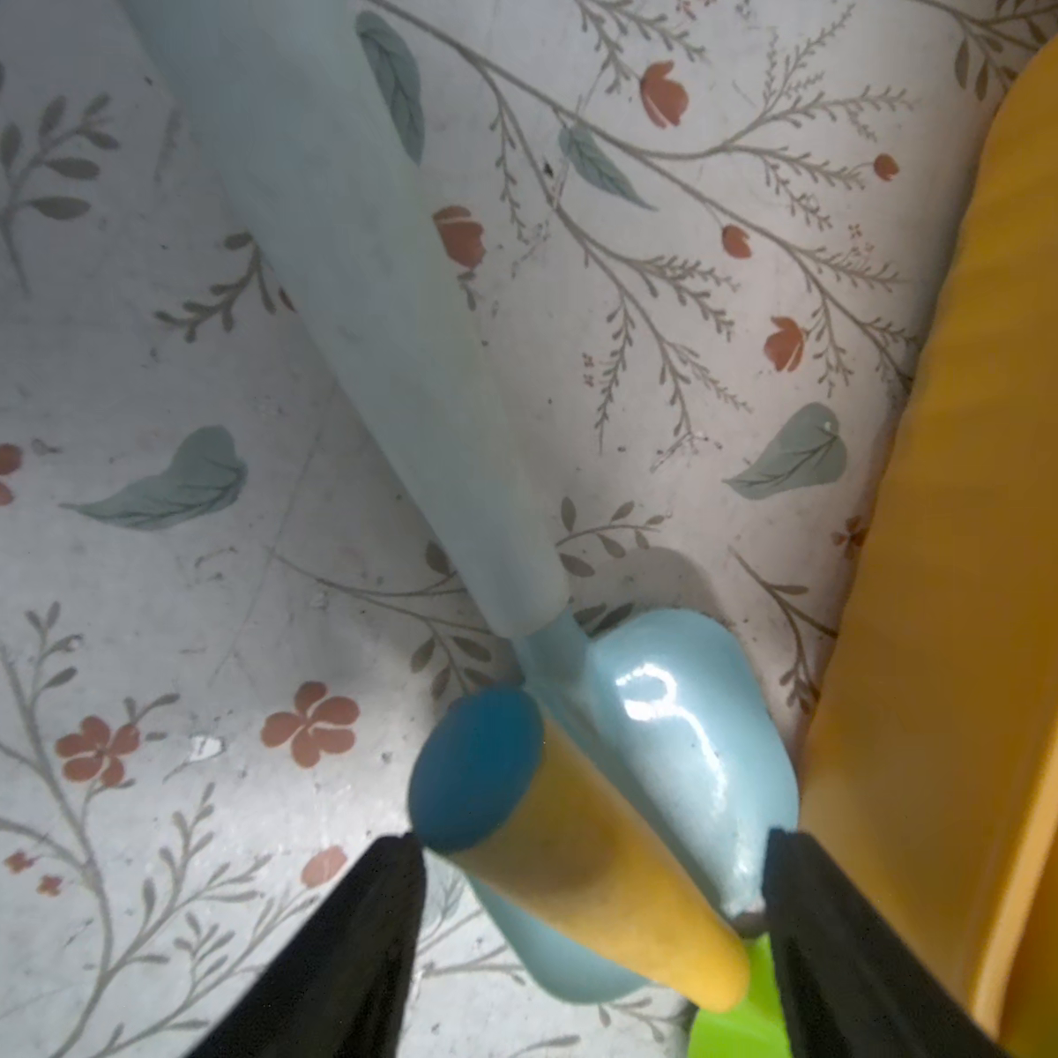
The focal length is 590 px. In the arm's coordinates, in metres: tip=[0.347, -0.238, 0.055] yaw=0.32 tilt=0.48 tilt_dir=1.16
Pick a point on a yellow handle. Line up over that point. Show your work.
Yellow handle: at (592, 869)
Where the gripper would land: (584, 862)
Gap right in the picture ≈ 0.001 m
Gap up in the picture ≈ 0.000 m
Picture right, in the arm's axes = (cos(yaw), sin(yaw)) = (cos(0.32), sin(0.32)) = (0.949, 0.315)
Picture up, in the arm's axes = (-sin(yaw), cos(yaw)) = (-0.315, 0.949)
Move = gap right * picture right + gap up * picture up = 0.001 * (0.949, 0.315) + 0.000 * (-0.315, 0.949) = (0.001, 0.000) m
New position = tip + move = (0.347, -0.238) + (0.001, 0.000) = (0.348, -0.238) m
Distance to move = sqrt(0.001^2 + 0.000^2) = 0.001 m
Lined up before the move (within 0.02 m)? 0.001 < 0.02, so yes
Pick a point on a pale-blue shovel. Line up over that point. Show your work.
Pale-blue shovel: at (666, 733)
Where the gripper would land: (584, 862)
Gap right in the picture ≈ 0.028 m
Gap up in the picture ≈ 0.004 m
Picture right, in the arm's axes = (cos(yaw), sin(yaw)) = (cos(0.32), sin(0.32)) = (0.949, 0.315)
Picture up, in the arm's axes = (-sin(yaw), cos(yaw)) = (-0.315, 0.949)
Move = gap right * picture right + gap up * picture up = 0.028 * (0.949, 0.315) + 0.004 * (-0.315, 0.949) = (0.025, 0.013) m
New position = tip + move = (0.347, -0.238) + (0.025, 0.013) = (0.372, -0.225) m
Distance to move = sqrt(0.025^2 + 0.013^2) = 0.028 m
Lined up before the move (within 0.02 m)? 0.028 >= 0.02, so no
